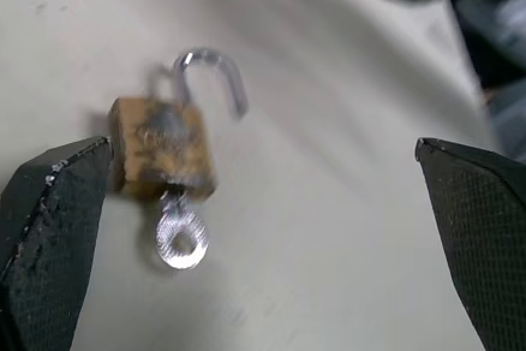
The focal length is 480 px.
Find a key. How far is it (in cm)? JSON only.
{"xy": [179, 235], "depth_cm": 10.8}
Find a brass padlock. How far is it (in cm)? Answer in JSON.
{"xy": [162, 147], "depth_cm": 11.4}
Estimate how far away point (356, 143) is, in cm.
17.6
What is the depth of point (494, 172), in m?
0.076
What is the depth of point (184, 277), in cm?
10.2
